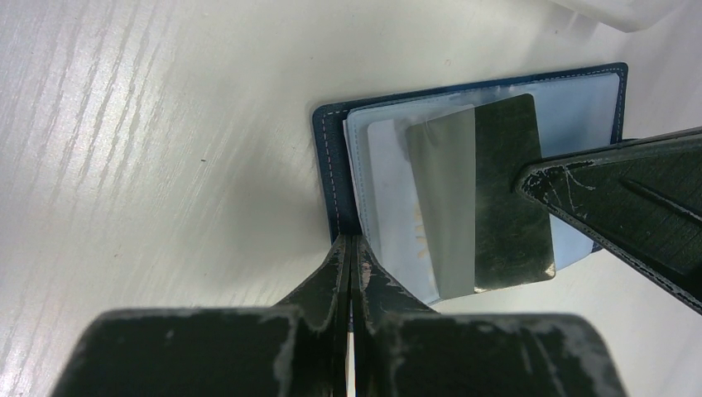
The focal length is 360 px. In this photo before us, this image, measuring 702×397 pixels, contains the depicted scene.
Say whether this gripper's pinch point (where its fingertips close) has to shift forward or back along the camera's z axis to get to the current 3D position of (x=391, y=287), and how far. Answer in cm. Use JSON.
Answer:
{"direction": "back", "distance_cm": 5.9}

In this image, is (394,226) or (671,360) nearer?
(394,226)

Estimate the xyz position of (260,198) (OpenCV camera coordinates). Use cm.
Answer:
(-3.6, 0.0, 13.5)

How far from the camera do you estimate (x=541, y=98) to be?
16.5 centimetres

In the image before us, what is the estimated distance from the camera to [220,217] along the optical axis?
0.433 feet

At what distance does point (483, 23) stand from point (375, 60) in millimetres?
52

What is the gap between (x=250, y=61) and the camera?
12.1cm

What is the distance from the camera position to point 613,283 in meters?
0.239

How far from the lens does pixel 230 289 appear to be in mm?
141

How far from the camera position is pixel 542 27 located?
0.524ft

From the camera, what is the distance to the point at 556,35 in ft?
0.538

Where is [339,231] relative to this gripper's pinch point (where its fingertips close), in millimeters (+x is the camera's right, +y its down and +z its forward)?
(-5, -5, 0)

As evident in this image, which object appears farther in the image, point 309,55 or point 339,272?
point 309,55

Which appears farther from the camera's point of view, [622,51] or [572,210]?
[622,51]

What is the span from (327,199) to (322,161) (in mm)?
16

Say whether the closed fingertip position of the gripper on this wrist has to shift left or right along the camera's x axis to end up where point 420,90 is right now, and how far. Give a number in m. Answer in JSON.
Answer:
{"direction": "right", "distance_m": 0.028}

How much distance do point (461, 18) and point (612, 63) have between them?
0.095 meters

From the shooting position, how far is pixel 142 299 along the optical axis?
0.130 m

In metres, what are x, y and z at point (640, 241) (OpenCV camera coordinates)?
(0.102, 0.015, 0.127)

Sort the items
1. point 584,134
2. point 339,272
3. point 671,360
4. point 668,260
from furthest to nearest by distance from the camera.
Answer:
point 671,360
point 584,134
point 668,260
point 339,272

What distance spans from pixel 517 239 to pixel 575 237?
0.192 feet

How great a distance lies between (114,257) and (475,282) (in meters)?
0.147

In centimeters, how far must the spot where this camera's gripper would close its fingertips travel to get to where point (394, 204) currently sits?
2.4

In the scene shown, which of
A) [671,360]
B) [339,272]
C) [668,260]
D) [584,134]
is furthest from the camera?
[671,360]

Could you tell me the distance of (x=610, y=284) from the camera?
23.9 cm

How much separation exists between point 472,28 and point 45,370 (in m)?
0.206

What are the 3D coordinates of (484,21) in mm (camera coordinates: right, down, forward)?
(54, -74, 148)
